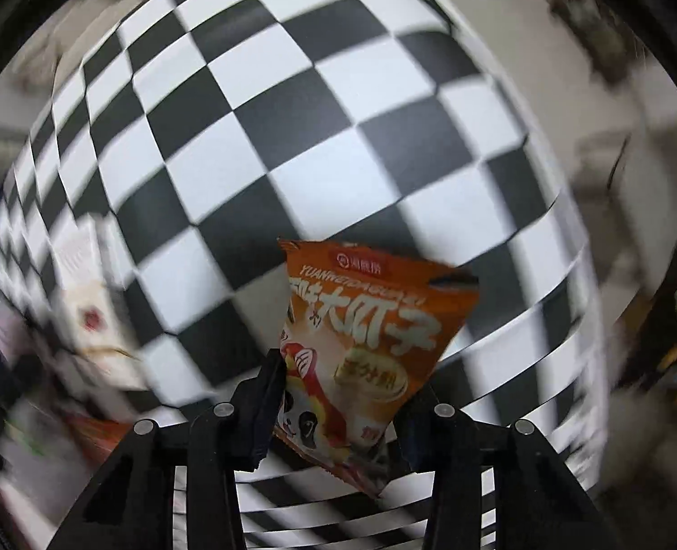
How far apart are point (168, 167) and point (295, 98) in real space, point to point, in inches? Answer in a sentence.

The actual distance between point (168, 167) and point (295, 98) is close to 2.4 inches.

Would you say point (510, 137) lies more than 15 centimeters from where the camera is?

No.

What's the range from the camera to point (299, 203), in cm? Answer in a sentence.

Point (299, 203) has a depth from the camera of 10.2 centimeters.

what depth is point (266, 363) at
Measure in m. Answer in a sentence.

The z-distance from the camera to point (266, 363) is 0.096 meters.

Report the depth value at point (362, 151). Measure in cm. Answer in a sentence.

In camera coordinates, point (362, 151) has a depth of 9.8 centimeters.

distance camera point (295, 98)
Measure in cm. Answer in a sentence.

Looking through the camera, point (295, 98) is about 9.3 centimeters away.

